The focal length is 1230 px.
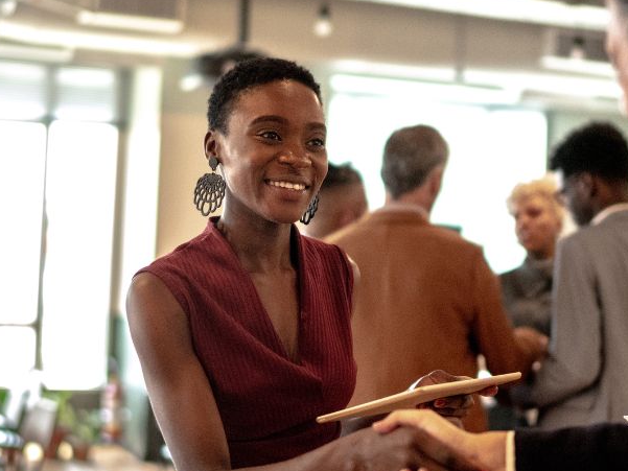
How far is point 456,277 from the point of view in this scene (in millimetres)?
3270

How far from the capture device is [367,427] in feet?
5.81

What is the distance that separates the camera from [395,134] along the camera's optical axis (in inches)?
141

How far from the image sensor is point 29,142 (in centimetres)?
1167

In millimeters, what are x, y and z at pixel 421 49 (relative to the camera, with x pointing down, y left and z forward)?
(-1749, -1013, 11582)

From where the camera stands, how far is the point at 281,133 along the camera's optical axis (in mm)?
2112

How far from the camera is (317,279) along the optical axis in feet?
7.09

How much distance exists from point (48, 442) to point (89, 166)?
510 cm

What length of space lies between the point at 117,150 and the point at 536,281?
7.95 metres

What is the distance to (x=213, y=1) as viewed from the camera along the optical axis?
1063cm

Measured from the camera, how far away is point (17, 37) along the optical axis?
10.1 meters

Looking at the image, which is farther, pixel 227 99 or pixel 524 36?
pixel 524 36

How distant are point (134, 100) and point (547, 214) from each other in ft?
24.7

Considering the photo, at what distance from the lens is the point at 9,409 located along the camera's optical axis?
824 cm

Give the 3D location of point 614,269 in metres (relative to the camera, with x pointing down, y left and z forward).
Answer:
(0.10, -0.87, 3.56)

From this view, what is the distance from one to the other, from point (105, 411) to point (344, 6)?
4334 mm

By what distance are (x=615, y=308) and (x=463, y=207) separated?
9.04 meters

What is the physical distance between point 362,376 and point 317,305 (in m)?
1.14

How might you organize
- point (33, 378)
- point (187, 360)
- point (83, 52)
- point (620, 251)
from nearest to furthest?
point (187, 360) → point (620, 251) → point (33, 378) → point (83, 52)

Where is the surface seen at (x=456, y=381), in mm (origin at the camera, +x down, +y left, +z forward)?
(209, -203, 1760)

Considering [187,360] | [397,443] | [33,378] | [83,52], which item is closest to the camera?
[397,443]

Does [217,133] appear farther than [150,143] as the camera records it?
No

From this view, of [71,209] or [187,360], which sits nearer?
[187,360]
